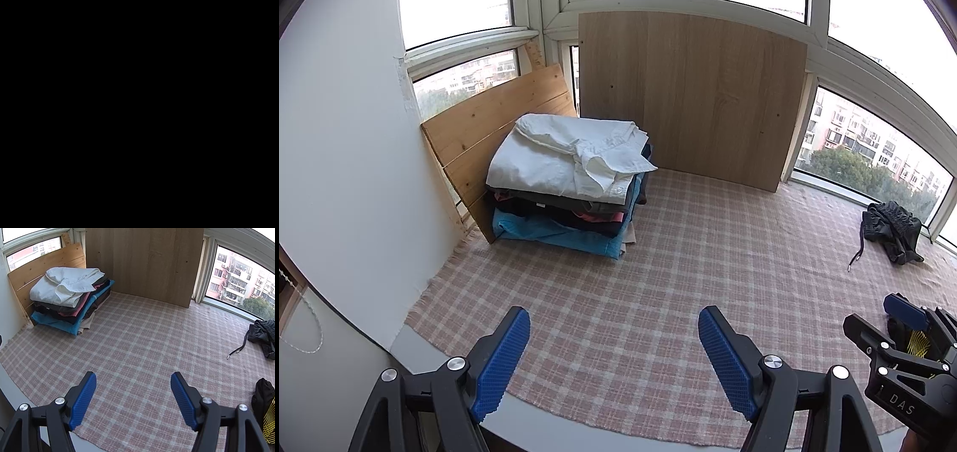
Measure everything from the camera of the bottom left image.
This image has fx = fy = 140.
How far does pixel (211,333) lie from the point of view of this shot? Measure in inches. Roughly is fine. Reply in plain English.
Pixel (211,333) sits about 18 inches away.

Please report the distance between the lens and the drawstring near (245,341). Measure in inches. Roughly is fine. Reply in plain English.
Depth: 17 inches.

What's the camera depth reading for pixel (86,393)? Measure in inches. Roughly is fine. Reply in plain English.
Pixel (86,393) sits about 4 inches away.

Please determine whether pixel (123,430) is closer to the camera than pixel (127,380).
Yes.

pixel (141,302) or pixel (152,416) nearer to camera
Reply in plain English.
Pixel (152,416) sits closer.

